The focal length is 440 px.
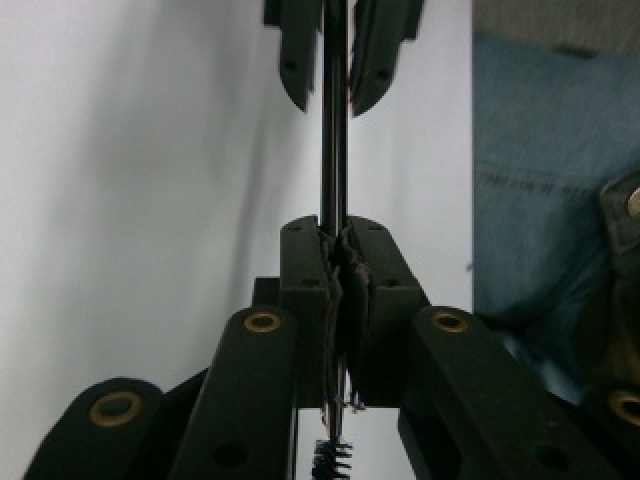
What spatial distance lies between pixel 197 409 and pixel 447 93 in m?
0.184

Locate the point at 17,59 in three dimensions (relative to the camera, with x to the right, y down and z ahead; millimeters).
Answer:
(-132, -79, 180)

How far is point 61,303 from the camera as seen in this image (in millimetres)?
158

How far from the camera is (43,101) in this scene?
0.176m

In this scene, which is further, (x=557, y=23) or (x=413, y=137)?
(x=557, y=23)

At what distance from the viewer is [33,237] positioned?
163 millimetres

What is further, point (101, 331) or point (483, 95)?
point (483, 95)

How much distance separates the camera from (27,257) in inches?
6.34

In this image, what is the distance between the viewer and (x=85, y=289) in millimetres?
161

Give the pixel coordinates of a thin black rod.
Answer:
(331,151)

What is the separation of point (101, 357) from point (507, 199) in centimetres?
25.9

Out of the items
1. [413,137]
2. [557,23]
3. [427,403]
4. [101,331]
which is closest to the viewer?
[427,403]

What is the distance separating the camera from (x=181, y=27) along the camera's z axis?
19.2cm

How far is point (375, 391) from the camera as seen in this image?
0.081m

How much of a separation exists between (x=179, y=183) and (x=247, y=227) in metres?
0.034

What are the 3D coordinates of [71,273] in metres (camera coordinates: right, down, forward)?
(-0.097, 0.013, 0.161)

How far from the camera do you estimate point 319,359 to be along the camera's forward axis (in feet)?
0.254

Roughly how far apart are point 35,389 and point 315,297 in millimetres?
135
